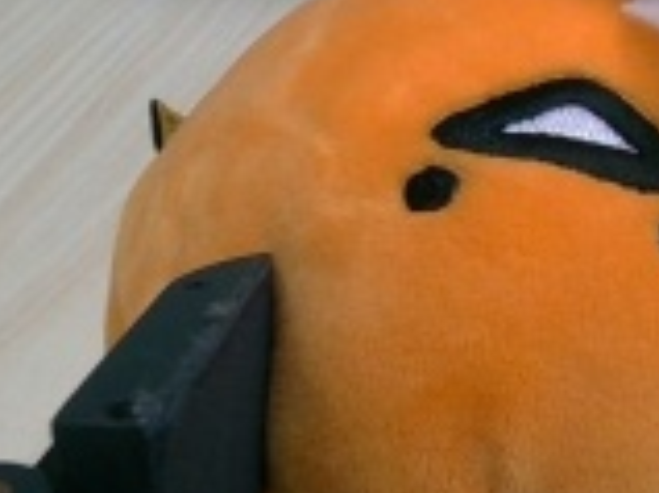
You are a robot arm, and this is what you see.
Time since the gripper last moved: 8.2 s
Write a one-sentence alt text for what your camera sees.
A close-up of a fuzzy orange plush with black and white markings, with a dark gripper finger at the lower left.
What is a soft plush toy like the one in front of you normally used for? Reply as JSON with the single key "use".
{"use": "cuddling, play or decoration"}
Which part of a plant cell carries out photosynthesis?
The chloroplast
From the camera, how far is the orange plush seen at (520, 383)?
That's 7.7 centimetres.
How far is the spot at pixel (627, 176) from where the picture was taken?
It's roughly 8.6 centimetres from the lens.
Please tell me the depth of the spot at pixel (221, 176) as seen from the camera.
Roughly 10.2 centimetres from the viewpoint.
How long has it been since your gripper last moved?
8.2 seconds
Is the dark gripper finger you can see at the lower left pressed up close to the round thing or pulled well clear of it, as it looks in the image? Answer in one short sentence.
The finger looks to be right up close to it.
